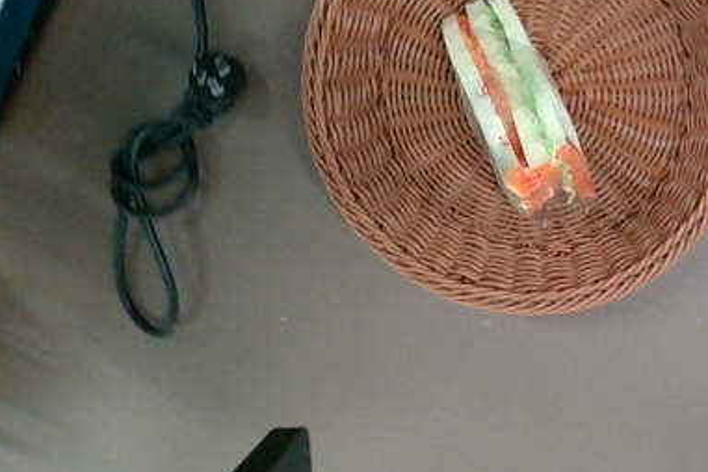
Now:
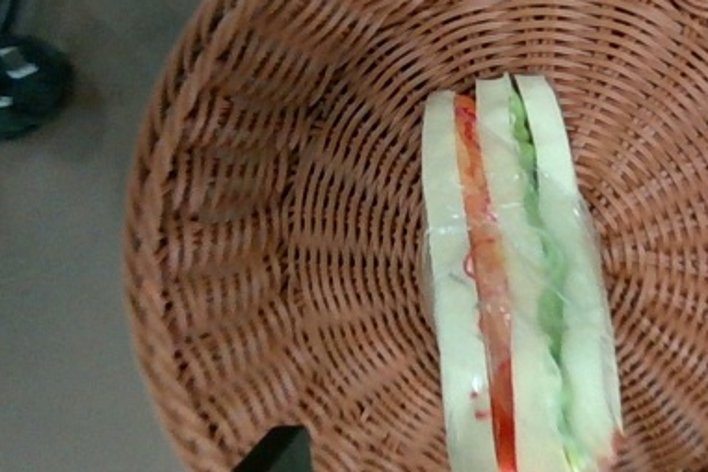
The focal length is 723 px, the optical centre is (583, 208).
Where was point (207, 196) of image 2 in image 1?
[342, 105]
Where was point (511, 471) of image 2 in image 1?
[523, 160]
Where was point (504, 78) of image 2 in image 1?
[479, 0]
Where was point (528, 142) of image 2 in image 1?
[500, 27]
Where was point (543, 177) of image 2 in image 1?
[511, 41]
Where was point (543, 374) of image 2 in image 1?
[529, 121]
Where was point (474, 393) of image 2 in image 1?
[500, 136]
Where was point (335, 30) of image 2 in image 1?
out of view
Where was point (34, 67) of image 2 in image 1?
[228, 67]
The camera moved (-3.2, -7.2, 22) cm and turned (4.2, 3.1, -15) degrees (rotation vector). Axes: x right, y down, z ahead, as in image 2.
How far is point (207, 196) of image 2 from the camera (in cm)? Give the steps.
In image 1: (342, 105)
Lens distortion: small
Without the rotation = (342, 105) rotated by (-4.2, -3.1, 15) degrees = (330, 92)
Parallax in x = 330 - 207 = 123 px
Pixels from centre = 330 - 583 = -253 px
Depth = (focal length * move right - pixels from centre * move ahead) / parallax = (723 * (-3.2) - (-253) * 22) / 123 = (-2313.6 - (-5566)) / 123 = 3252.4 / 123 = 26.4 cm
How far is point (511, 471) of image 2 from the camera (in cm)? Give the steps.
In image 1: (523, 160)
Lens distortion: small
Without the rotation = (523, 160) rotated by (-4.2, -3.1, 15) degrees = (492, 193)
Parallax in y = 193 - 471 = -278 px
Pixels from centre = 193 - 208 = -15 px
Depth = (focal length * move down - pixels from centre * move ahead) / parallax = (723 * (-7.2) - (-15) * 22) / (-278) = (-5205.6 - (-330)) / (-278) = -4875.6 / (-278) = 17.5 cm
